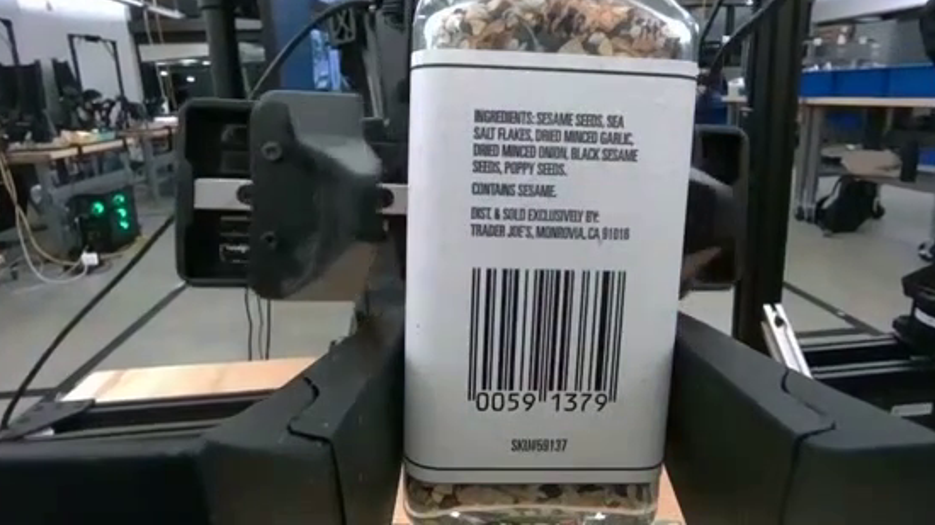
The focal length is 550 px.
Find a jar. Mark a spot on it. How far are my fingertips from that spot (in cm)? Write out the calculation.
Where the fingertips would meet: at (519, 320), depth ≈ 11.0 cm
Jar: at (556, 65), depth ≈ 8.0 cm
Ahead = object depth - fingertip depth = 8.0 - 11.0 = -3.0 cm
Right of the fingertips ≈ 0.3 cm
Down from the fingertips ≈ -4.2 cm
Straight-line distance = sqrt(ahead^2 + right^2 + down^2) = sqrt((-3.0)^2 + 0.3^2 + (-4.2)^2) = 5.2 cm
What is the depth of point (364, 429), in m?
0.075
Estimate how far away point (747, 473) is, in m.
0.070
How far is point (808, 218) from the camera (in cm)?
413.0
